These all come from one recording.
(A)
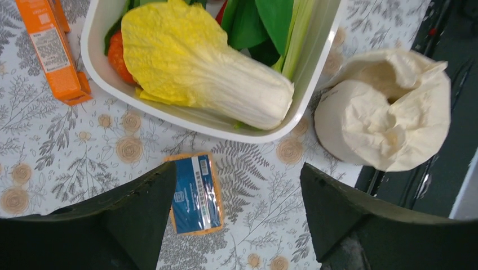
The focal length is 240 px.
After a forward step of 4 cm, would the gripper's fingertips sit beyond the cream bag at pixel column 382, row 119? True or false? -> False
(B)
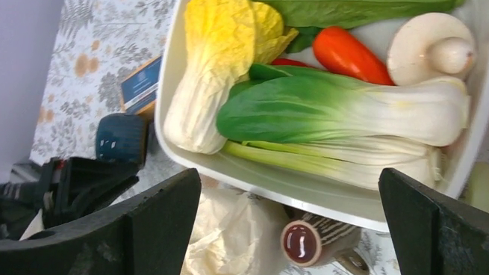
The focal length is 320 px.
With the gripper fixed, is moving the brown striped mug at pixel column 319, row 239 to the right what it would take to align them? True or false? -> False
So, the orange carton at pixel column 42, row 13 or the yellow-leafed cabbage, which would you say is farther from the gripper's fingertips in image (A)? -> The orange carton
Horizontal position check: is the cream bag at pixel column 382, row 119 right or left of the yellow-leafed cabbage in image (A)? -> Right
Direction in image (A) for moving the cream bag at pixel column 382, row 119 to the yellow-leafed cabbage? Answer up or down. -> Up
